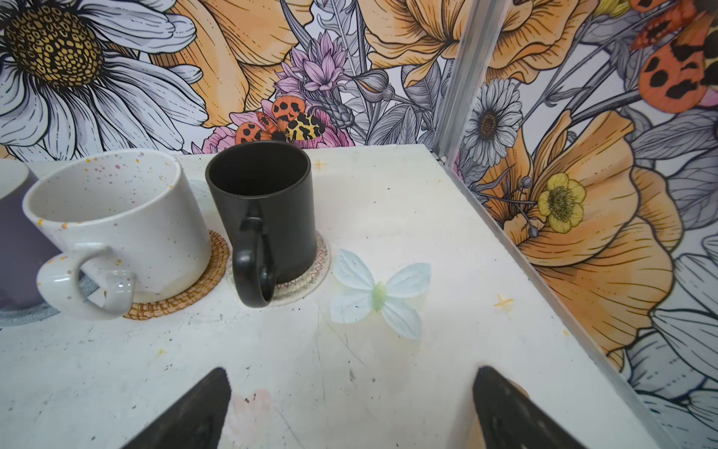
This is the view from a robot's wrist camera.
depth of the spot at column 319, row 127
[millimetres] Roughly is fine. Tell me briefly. Maybe 448 millimeters.
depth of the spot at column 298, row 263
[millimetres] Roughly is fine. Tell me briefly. Maybe 235 millimeters.
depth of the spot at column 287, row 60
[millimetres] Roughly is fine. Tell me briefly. Maybe 372 millimeters.
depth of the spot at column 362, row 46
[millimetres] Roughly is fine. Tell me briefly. Maybe 378 millimeters.
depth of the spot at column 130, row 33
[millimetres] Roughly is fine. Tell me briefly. Maybe 321 millimeters.
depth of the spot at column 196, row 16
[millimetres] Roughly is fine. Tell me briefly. Maybe 322 millimeters.
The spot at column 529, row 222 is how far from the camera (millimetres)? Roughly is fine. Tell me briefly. 345 millimeters, roughly.
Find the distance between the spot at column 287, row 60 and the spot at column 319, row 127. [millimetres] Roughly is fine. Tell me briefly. I get 104 millimeters.
